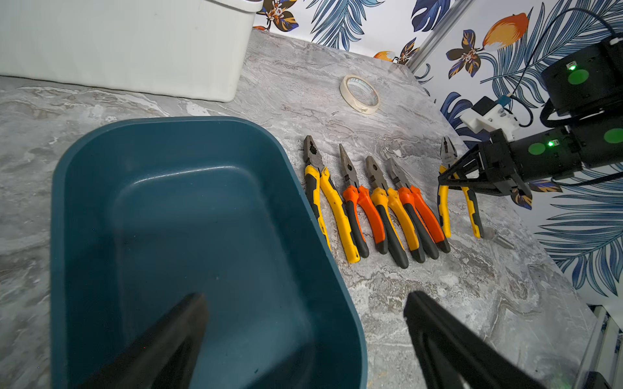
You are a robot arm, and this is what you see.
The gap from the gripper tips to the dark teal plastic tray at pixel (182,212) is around seventeen centimetres.
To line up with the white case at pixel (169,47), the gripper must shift left.
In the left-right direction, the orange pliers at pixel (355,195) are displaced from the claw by seven centimetres right.
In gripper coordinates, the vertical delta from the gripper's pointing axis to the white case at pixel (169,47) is ten centimetres up.
